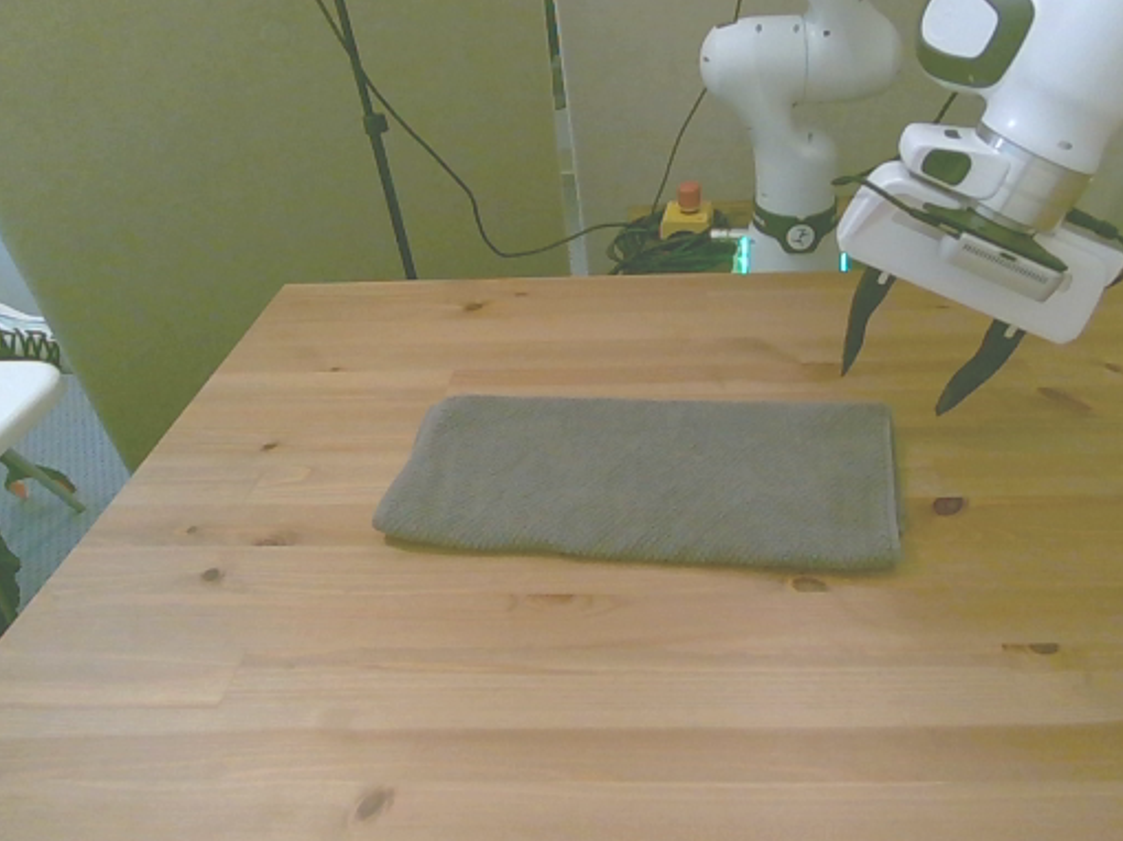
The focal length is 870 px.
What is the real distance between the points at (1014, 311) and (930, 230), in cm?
9.0
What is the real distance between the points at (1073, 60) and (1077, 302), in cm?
18.0
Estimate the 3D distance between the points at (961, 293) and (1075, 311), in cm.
8.3
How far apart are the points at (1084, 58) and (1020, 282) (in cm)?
16.5
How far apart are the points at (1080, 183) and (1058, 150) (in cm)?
3.3
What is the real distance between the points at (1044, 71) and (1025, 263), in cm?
14.0
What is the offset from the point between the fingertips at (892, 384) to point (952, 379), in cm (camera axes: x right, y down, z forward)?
4.6, -0.4, -1.0
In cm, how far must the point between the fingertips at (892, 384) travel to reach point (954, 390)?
4.9
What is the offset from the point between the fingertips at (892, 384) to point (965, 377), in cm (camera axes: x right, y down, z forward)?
5.1, -0.7, -2.6
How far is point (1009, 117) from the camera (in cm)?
58.8
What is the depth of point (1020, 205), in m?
0.593
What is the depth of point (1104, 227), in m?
0.628
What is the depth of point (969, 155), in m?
0.594
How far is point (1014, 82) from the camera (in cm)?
58.9
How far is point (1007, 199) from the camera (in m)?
0.594
